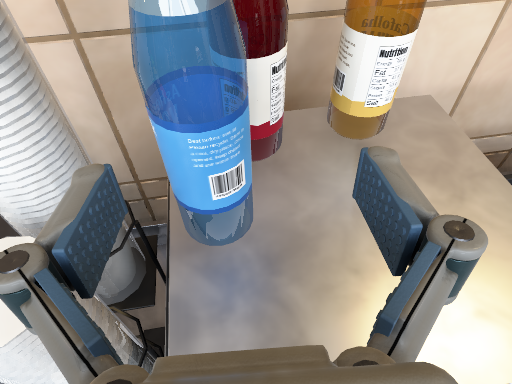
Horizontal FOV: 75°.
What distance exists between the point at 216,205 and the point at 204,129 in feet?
0.272

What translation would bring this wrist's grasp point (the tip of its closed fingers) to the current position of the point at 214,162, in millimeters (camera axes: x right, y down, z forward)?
(-24, -17, 114)

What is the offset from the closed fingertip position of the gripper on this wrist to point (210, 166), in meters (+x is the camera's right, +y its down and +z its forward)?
(-0.028, -0.014, 0.116)

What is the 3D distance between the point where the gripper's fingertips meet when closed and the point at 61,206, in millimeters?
64

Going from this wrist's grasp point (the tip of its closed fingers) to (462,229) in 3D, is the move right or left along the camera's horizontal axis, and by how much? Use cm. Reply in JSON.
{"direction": "right", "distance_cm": 6.4}

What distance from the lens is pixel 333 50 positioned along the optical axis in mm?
566

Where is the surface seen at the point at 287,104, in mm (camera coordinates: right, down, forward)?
(60, -167, 634)

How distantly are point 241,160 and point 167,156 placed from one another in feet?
0.190

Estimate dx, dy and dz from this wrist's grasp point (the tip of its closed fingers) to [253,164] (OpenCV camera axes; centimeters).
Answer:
(0.4, -3.0, 28.6)

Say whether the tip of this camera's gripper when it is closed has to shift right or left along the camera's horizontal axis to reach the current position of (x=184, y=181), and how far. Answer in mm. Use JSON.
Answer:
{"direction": "left", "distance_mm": 51}

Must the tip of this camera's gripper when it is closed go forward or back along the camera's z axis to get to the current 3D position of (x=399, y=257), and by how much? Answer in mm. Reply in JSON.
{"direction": "back", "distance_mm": 31}

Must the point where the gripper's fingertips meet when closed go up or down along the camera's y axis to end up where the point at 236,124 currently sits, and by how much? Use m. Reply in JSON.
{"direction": "up", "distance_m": 0.043}

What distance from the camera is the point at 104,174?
12.2cm

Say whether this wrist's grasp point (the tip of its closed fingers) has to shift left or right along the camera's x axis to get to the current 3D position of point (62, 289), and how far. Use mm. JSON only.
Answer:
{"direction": "left", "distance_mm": 42}

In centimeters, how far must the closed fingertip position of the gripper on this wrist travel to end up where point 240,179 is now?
14.6

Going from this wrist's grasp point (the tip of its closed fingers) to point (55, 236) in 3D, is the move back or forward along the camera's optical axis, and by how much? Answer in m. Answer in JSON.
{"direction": "back", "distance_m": 0.038}

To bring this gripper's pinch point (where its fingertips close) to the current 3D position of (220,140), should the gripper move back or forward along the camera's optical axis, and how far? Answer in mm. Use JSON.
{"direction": "forward", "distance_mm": 101}

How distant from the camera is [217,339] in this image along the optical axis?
284 millimetres

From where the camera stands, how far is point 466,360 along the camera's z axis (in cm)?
27.0

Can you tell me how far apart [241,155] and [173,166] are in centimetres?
5.4
